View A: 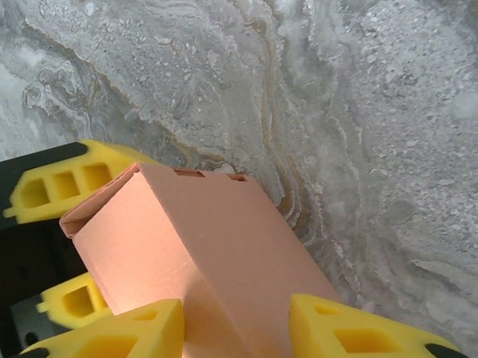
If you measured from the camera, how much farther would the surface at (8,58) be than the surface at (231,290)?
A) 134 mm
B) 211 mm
B)
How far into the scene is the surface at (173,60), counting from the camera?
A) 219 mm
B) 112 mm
A)
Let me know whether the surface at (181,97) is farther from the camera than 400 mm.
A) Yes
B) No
B)
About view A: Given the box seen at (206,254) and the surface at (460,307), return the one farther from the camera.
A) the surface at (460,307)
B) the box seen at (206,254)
A)
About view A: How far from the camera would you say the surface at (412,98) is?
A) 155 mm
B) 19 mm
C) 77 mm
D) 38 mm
A)
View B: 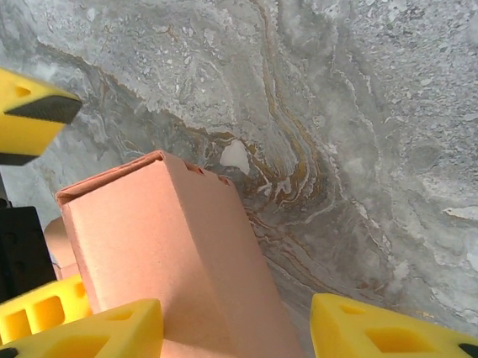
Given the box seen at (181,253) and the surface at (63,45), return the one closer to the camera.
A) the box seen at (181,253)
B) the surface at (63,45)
A)
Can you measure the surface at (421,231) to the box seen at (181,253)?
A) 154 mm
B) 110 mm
B)
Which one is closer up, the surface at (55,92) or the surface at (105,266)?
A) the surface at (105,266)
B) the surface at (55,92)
A)
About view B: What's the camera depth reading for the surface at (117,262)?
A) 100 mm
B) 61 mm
A)
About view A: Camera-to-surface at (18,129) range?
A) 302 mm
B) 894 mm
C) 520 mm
A)
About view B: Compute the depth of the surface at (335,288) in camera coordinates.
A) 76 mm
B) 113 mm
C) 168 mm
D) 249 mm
C)
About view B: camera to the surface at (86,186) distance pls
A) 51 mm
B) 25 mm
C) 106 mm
C)
